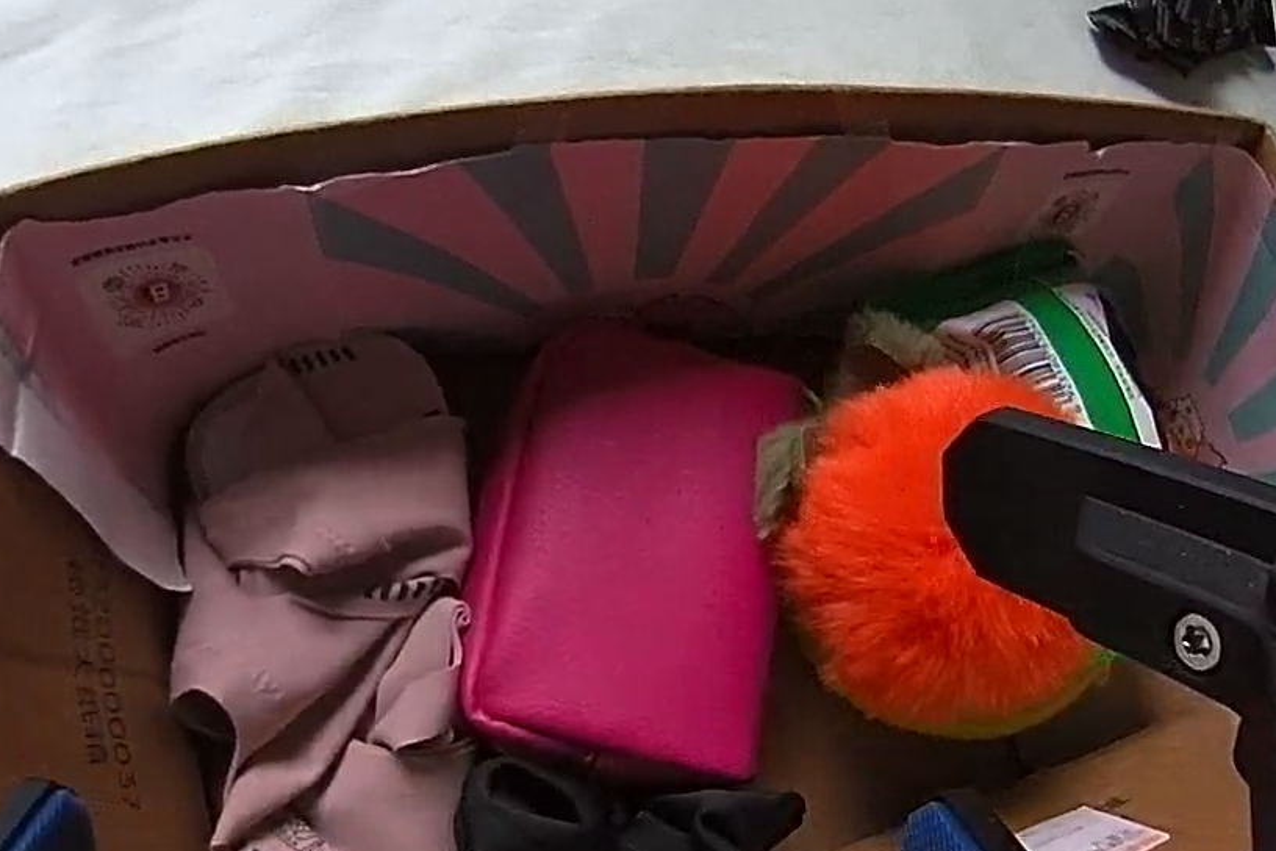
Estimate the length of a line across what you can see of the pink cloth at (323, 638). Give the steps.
True size ≈ 6.1 cm
Opposite edges: (177, 637), (460, 639)
Size in the image = √((460 − 177)² + (639 − 637)²) = 283 px
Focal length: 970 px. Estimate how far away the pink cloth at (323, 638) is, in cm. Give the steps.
Depth = focal length × true size / size in the image = 970 × 6.1 / 283 = 20.9 cm
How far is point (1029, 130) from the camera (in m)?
0.176
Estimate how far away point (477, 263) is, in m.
0.199
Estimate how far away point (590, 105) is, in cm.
16.3
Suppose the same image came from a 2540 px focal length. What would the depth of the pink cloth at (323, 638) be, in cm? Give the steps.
Depth = focal length × true size / size in the image = 2540 × 6.1 / 283 = 54.7 cm
